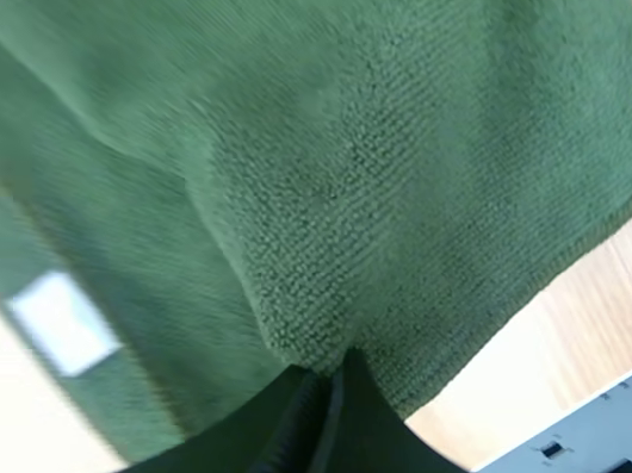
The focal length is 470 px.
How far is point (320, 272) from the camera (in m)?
0.14
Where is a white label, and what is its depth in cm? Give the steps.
Position in the image: (61, 321)
Opposite edges: (32, 283), (94, 365)
Size in the image = sqrt((94 - 32)^2 + (365 - 283)^2) = 103 px
Real size ≈ 3.7 cm
Depth = focal length * real size / size in the image = 470 * 3.7 / 103 = 16.9 cm
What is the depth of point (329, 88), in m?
0.15
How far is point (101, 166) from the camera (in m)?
0.17
